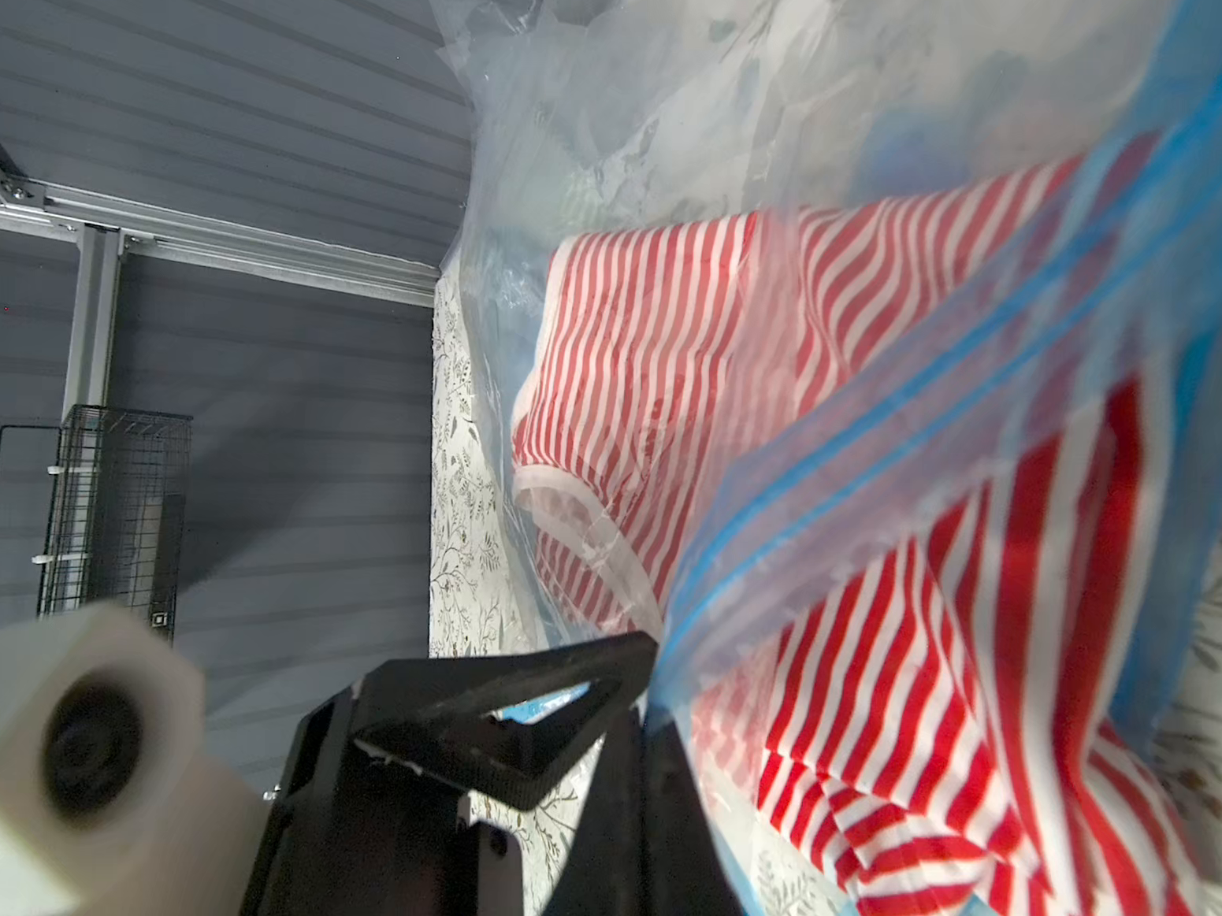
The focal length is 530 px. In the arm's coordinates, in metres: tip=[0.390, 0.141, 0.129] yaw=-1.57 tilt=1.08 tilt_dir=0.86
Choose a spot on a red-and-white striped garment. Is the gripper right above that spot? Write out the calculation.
Red-and-white striped garment: at (948, 779)
Going straight down, the gripper lands at: (939, 662)
Offset right in the picture ≈ -0.001 m
Offset up in the picture ≈ -0.030 m
Picture right, in the arm's axes = (cos(yaw), sin(yaw)) = (cos(-1.57), sin(-1.57)) = (0.001, -1.000)
Picture up, in the arm's axes = (-sin(yaw), cos(yaw)) = (1.000, 0.001)
Move = offset right · picture right + offset up · picture up = -0.001 · (0.001, -1.000) + (-0.030) · (1.000, 0.001) = (-0.030, 0.001) m
New position = tip + move = (0.390, 0.141) + (-0.030, 0.001) = (0.360, 0.142) m
Distance to move = √((-0.030)² + 0.001²) = 0.030 m
Lined up (within 0.02 m)? 0.030 ≥ 0.02, so no
